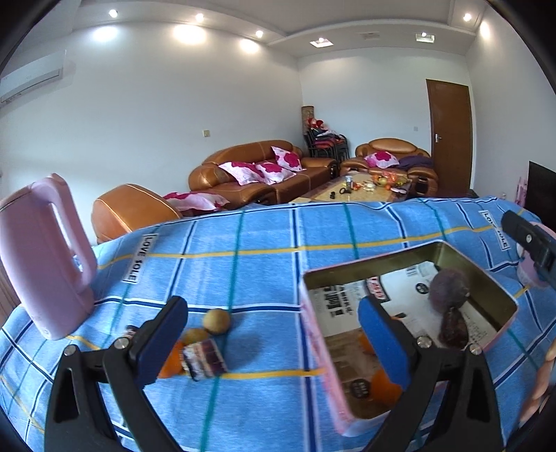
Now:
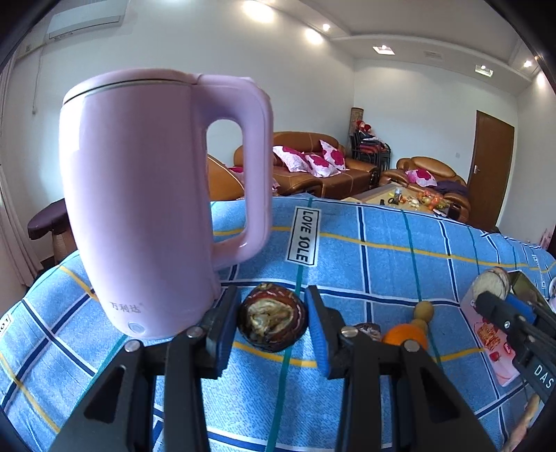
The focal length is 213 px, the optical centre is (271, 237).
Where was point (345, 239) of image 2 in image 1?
[166, 256]
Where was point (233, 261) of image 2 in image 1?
[80, 289]
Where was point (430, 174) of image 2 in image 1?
[390, 154]
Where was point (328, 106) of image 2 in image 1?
[276, 111]
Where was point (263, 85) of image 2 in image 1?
[205, 105]
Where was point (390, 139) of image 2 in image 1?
[345, 129]
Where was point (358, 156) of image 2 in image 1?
[315, 154]
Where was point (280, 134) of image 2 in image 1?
[228, 150]
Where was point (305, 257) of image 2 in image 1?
[134, 277]
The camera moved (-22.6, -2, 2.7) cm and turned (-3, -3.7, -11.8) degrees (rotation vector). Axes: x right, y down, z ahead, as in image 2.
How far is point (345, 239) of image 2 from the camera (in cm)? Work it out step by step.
Match in image 1: (166, 256)
Lens distortion: too large to triangulate
Depth by eye ≈ 26.1 cm
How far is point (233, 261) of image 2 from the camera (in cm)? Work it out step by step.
Match in image 1: (80, 289)
Lens distortion: too large to triangulate
Depth by eye ≈ 19.7 cm
